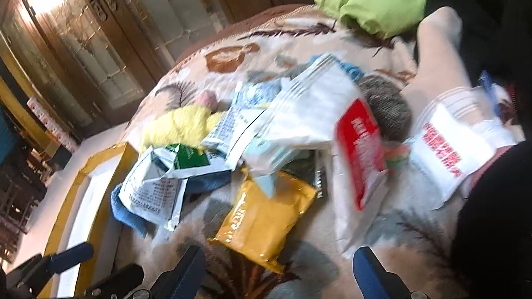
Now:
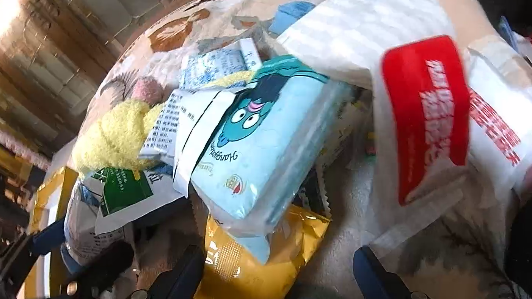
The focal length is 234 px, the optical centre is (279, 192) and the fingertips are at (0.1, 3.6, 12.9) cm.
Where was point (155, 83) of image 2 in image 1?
[214, 97]
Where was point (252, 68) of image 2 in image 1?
[288, 99]
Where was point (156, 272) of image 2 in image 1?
[192, 225]
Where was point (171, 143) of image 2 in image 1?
[227, 137]
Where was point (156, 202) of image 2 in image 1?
[211, 168]
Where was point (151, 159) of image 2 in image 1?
[210, 146]
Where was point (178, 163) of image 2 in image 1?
[231, 152]
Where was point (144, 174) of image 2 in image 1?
[205, 153]
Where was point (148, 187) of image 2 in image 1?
[207, 160]
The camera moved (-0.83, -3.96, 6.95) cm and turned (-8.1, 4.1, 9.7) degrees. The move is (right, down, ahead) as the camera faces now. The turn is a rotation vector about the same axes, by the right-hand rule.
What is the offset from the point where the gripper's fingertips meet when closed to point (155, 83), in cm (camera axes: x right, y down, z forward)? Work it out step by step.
Match in image 1: (214, 97)
Lens distortion: too large to triangulate
Depth by eye: about 17.6 cm
Right of the camera: about -11.4 cm
Down from the camera: about -10.0 cm
Offset = (right, down, depth) - fingertips = (-11.4, -10.0, 17.6) - (0.1, 3.6, 12.9) = (-11.5, -13.6, 4.7) cm
Between the fingers? no
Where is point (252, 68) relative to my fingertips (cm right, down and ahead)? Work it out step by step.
Match in image 1: (288, 99)
Lens distortion: too large to triangulate
Depth by eye: about 17.4 cm
Right of the camera: about -2.3 cm
Down from the camera: about -10.3 cm
Offset = (right, down, depth) - fingertips = (-2.3, -10.3, 17.4) - (0.1, 3.6, 12.9) = (-2.4, -13.9, 4.5) cm
Between the fingers? no
